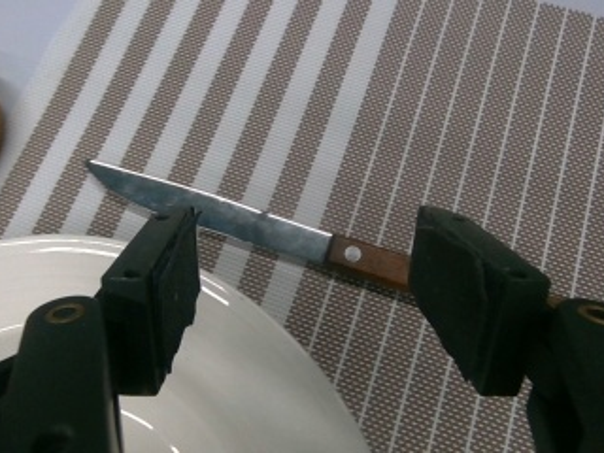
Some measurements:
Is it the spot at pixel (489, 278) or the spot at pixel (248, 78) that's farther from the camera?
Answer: the spot at pixel (248, 78)
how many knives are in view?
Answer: There is one knife.
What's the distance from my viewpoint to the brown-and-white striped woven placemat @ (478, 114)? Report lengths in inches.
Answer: around 7.3 inches
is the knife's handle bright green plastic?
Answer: No, the handle is brown and looks like wood.
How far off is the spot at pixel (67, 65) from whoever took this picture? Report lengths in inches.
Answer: around 7.2 inches
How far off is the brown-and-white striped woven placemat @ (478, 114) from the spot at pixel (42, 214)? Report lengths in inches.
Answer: around 7.6 inches
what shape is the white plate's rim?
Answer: round, curved edge
